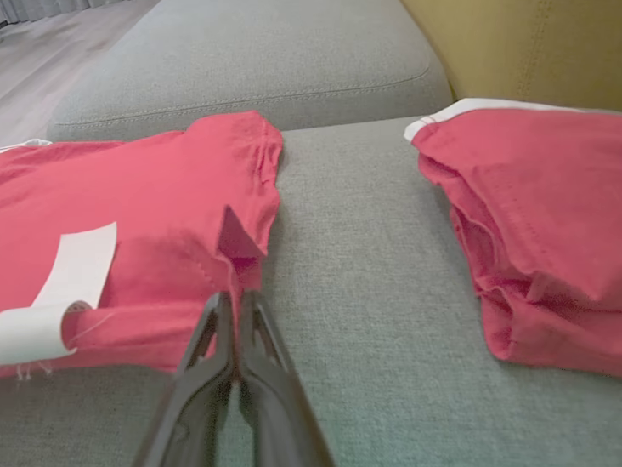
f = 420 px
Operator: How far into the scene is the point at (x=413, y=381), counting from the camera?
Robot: 16.5 cm.
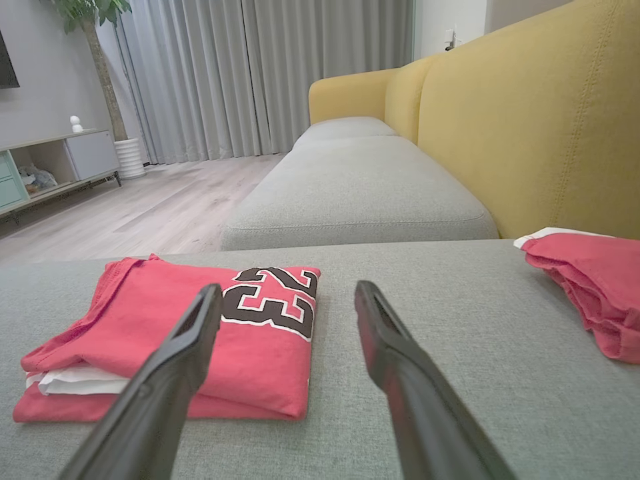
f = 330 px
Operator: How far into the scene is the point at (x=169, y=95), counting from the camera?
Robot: 357.7 cm.
